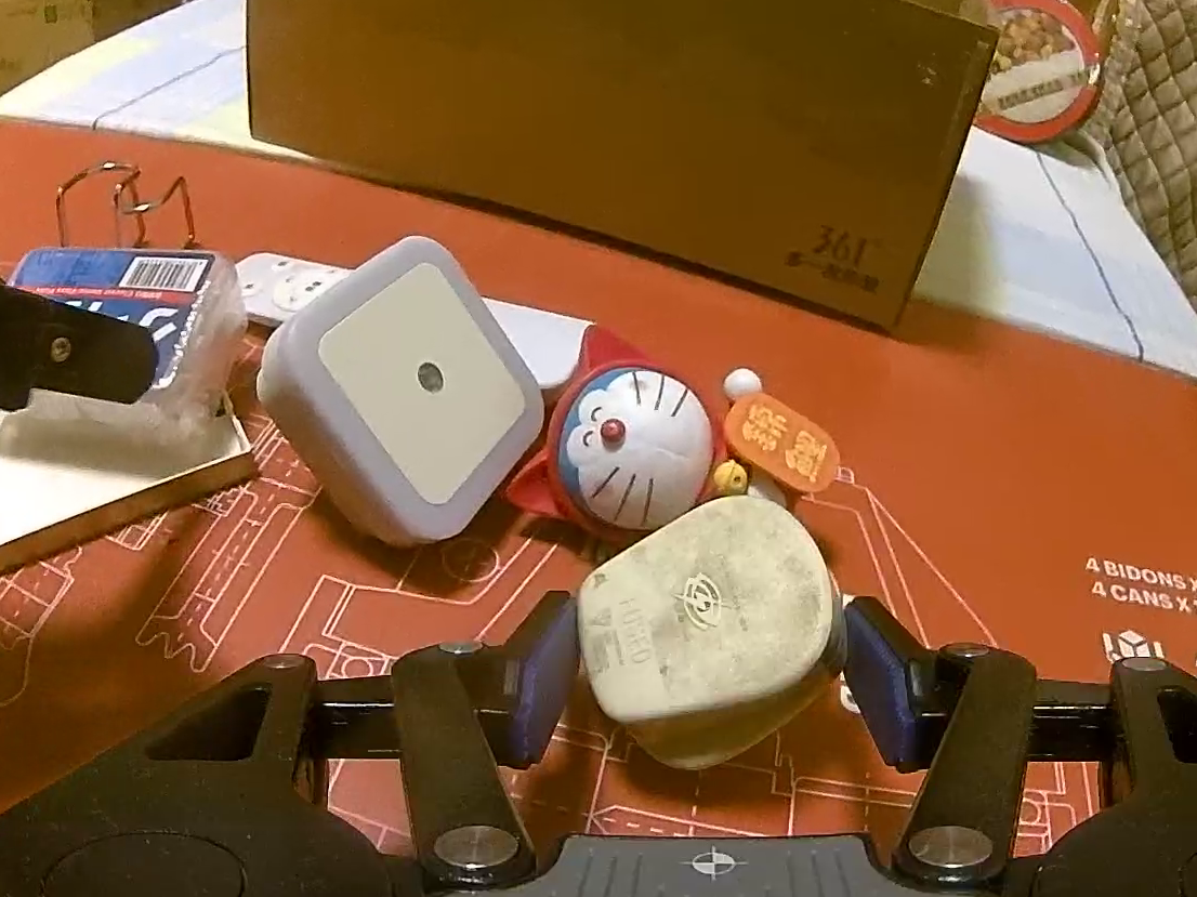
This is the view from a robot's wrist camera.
- Suppose the wrist-camera picture is spun 180 degrees. Of the grubby white plug or the Doraemon figurine, which ends up closer to the image's bottom?
[A] the Doraemon figurine
[B] the grubby white plug
- A
- Rejecting the object shown higher in the frame, which of the grubby white plug or the Doraemon figurine would be chosen?
[A] the Doraemon figurine
[B] the grubby white plug
- B
